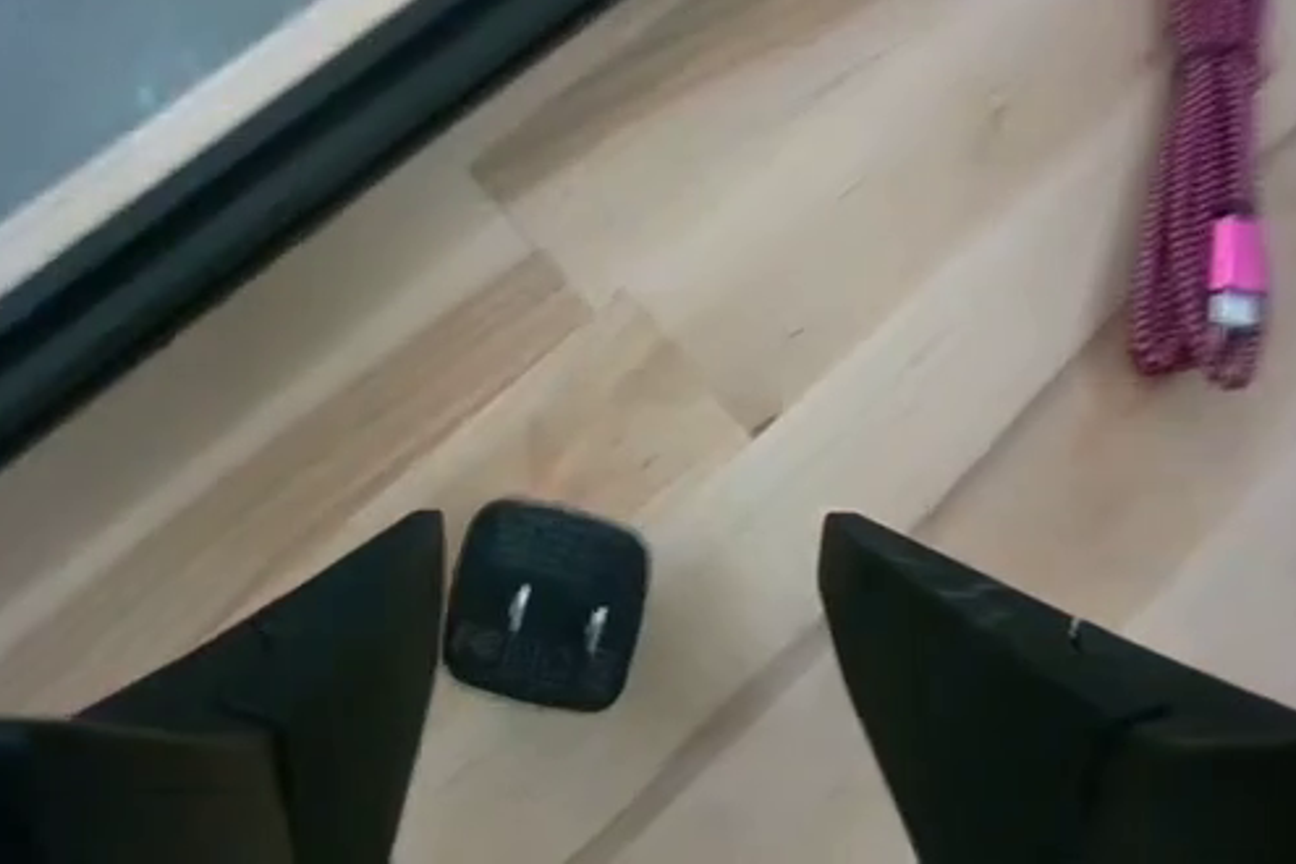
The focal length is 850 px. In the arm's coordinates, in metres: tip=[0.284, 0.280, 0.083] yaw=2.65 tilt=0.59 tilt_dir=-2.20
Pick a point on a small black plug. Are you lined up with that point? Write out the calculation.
Small black plug: pixel (545, 606)
Going straight down, the gripper lands at: (605, 560)
Gap right in the picture ≈ -0.010 m
Gap up in the picture ≈ -0.007 m
Picture right, in the arm's axes = (cos(yaw), sin(yaw)) = (cos(2.65), sin(2.65)) = (-0.882, 0.472)
Picture up, in the arm's axes = (-sin(yaw), cos(yaw)) = (-0.472, -0.882)
Move = gap right * picture right + gap up * picture up = -0.010 * (-0.882, 0.472) + (-0.007) * (-0.472, -0.882) = (0.012, 0.001) m
Target = tip + move = (0.284, 0.280) + (0.012, 0.001) = (0.296, 0.281) m
Distance to move = sqrt(0.012^2 + 0.001^2) = 0.012 m
Lined up (within 0.02 m)? 0.012 < 0.02, so yes
